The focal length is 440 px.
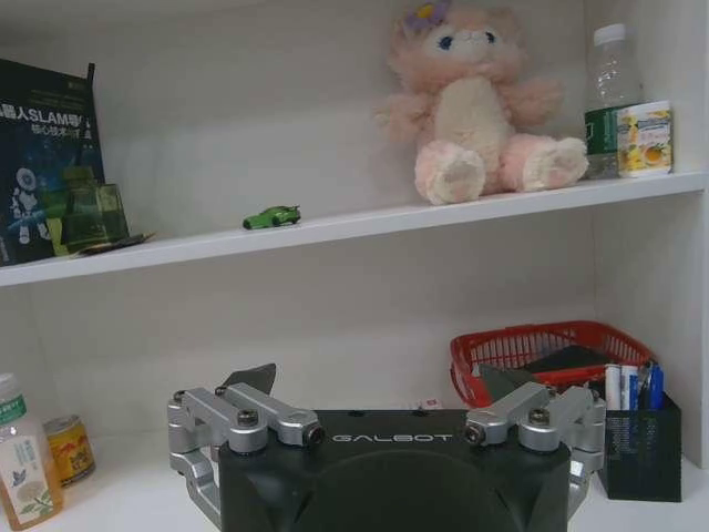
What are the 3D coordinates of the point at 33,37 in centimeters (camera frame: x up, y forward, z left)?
(35.5, 65.5, 48.8)

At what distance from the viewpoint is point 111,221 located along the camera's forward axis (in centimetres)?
60.1

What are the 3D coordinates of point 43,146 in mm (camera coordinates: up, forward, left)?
(174, 603, 436)

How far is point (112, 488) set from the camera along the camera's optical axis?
642 mm

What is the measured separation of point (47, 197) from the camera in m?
0.596

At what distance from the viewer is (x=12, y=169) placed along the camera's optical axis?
558 millimetres

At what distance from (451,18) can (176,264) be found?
558 millimetres

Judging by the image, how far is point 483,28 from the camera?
0.554 m

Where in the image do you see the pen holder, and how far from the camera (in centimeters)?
(643, 438), 46.6 centimeters

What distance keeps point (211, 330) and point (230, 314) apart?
0.048 m

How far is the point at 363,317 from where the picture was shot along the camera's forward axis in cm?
73.8

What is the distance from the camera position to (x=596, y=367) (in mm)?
547

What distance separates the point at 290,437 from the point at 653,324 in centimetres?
60.2

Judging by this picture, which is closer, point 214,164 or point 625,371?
point 625,371

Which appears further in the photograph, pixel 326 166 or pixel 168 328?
pixel 168 328

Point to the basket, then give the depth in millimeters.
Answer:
[542, 351], 724 millimeters

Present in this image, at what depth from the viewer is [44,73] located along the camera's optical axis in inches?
23.83

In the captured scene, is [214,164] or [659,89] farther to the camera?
[214,164]

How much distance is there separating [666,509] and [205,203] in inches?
28.69
